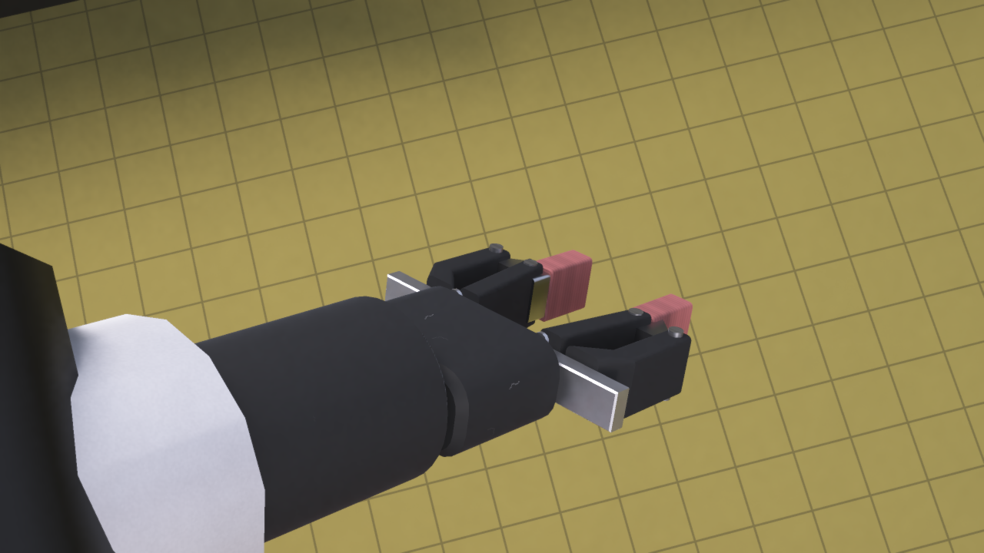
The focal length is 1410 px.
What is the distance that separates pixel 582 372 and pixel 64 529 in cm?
16.6

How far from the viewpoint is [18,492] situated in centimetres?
26.1

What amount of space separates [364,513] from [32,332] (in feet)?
1.183

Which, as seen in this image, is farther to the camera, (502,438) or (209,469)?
(502,438)

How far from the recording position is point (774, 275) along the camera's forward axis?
2.167 ft

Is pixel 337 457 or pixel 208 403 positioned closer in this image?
pixel 208 403

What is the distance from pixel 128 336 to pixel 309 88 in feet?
1.290

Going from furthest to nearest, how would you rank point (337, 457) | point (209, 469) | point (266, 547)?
1. point (266, 547)
2. point (337, 457)
3. point (209, 469)

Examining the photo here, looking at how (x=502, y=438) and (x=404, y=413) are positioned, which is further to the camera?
(x=502, y=438)

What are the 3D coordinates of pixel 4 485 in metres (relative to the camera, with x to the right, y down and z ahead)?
(-0.089, 0.038, 0.259)

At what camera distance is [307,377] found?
33.6 cm

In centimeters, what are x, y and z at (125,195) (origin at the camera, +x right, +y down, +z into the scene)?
(-17.5, -3.9, 67.4)

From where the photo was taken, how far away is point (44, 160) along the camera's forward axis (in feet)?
2.229

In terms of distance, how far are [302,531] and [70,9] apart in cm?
28.7

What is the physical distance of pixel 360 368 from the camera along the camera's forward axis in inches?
13.66

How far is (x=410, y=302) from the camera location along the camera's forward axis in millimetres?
403

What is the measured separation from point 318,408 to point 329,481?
1.8cm

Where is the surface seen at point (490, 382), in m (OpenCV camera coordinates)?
(-0.001, 0.028, 0.373)

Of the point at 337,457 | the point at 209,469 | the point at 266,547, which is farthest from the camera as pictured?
the point at 266,547

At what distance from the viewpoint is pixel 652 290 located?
0.659 m

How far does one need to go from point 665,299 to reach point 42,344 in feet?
0.696

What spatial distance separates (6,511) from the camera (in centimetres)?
25.7

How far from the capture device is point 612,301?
657mm
